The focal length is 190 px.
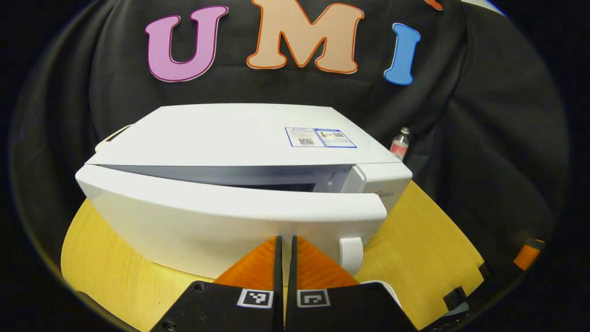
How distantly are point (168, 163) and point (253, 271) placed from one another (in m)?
0.136

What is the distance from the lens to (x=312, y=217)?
127 millimetres

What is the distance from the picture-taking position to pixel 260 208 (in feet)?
0.409

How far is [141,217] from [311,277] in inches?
6.13

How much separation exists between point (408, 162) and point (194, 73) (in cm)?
98.5

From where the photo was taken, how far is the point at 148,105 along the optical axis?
487 mm

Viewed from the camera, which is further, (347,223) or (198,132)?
(198,132)

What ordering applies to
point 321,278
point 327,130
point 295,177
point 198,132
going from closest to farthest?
1. point 321,278
2. point 295,177
3. point 198,132
4. point 327,130

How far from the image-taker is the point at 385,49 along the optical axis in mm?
477

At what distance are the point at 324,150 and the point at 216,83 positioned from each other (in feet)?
1.570

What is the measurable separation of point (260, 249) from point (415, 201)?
1.770 feet

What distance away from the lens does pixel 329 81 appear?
0.532m

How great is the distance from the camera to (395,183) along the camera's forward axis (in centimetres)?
18.3

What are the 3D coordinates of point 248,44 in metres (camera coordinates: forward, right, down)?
(0.429, -0.132, -0.403)

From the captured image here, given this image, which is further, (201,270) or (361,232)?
(201,270)

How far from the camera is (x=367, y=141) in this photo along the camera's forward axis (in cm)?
24.1

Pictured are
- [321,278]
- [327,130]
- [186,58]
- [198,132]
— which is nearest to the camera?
[321,278]

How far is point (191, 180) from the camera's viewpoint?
0.165 meters

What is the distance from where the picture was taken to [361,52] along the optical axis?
0.479 meters

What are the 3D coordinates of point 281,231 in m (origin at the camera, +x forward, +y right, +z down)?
(0.133, -0.010, 0.056)

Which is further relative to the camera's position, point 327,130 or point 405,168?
point 327,130

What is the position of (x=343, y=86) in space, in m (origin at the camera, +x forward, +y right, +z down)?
(0.548, 0.160, -0.291)

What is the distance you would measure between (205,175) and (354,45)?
60.4 centimetres
